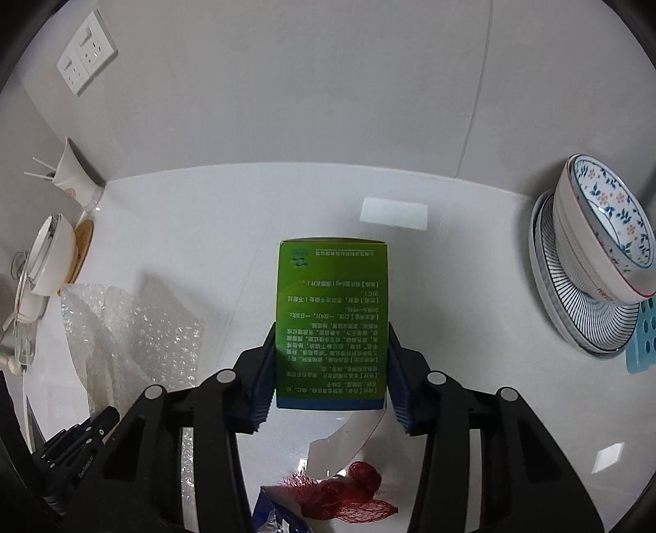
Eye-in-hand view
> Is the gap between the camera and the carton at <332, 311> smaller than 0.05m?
nope
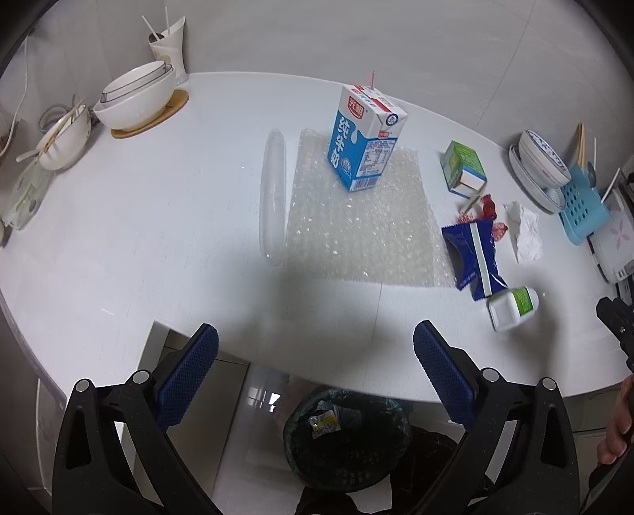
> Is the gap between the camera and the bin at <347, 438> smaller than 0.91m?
yep
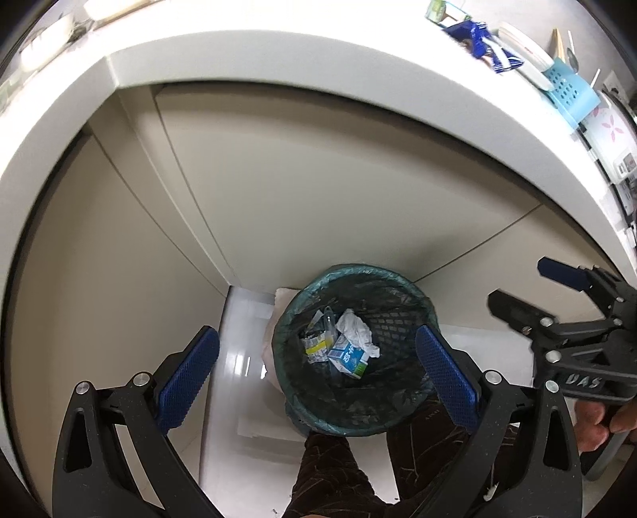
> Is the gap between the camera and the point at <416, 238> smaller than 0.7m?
yep
